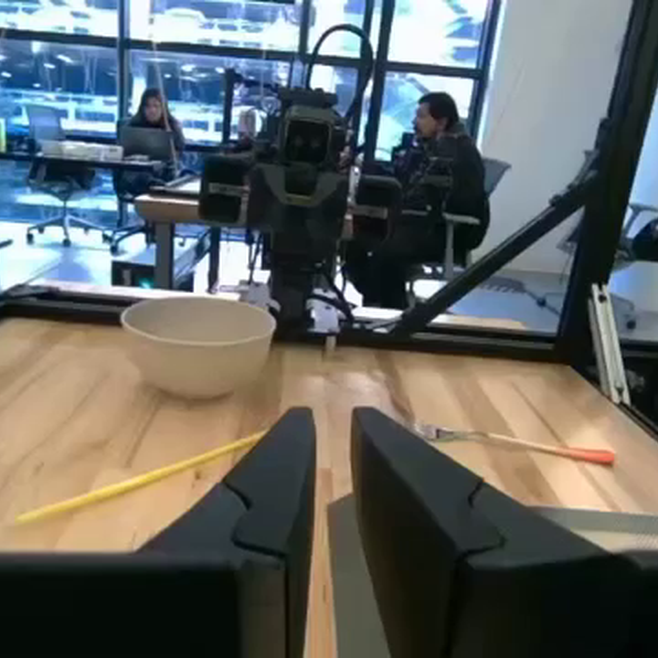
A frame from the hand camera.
Prompt: In the actual world, the yellow stick at (x=141, y=481) is how far from the bowl at (x=207, y=362), in centimeters?
Response: 14.1 centimetres.

Prompt: Is the bowl at (x=207, y=362) more than 22 centimetres wide, edge to edge? (Y/N)
Response: N.

Prompt: For the yellow stick at (x=141, y=481) and the bowl at (x=207, y=362), whose distance to the camera is larger?
Response: The bowl.

